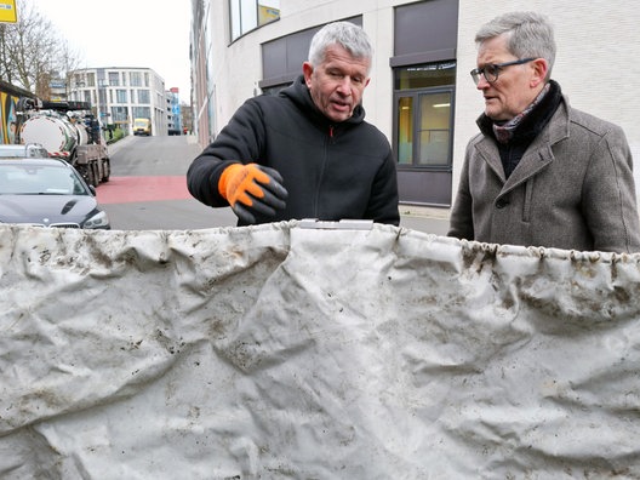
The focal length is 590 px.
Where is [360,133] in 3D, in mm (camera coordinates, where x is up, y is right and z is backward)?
(454, 175, -2506)

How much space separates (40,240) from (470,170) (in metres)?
1.67

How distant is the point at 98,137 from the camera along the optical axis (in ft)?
98.7

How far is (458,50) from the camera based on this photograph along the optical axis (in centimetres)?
1176

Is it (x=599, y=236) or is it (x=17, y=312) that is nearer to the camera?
(x=17, y=312)

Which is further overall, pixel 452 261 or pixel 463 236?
pixel 463 236

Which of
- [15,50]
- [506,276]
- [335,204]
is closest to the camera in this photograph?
[506,276]

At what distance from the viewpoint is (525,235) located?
210 cm

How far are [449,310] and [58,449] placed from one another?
1.00m

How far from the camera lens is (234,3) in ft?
74.5

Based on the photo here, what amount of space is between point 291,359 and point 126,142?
2370 inches

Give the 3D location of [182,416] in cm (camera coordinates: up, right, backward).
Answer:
(-43, -33, -144)

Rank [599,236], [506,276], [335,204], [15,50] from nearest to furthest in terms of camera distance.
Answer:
[506,276]
[599,236]
[335,204]
[15,50]

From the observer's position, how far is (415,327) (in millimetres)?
1325

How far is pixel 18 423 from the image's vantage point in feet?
4.83

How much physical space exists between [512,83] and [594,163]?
1.34 ft

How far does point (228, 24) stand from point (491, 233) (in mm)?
25399

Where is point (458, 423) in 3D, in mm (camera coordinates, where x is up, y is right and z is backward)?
(-421, 318, -1325)

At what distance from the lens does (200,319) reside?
1.41m

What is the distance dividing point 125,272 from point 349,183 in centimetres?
122

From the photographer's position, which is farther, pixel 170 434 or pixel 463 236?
pixel 463 236

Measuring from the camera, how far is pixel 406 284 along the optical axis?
1.31m

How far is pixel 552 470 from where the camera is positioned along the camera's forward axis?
51.6 inches
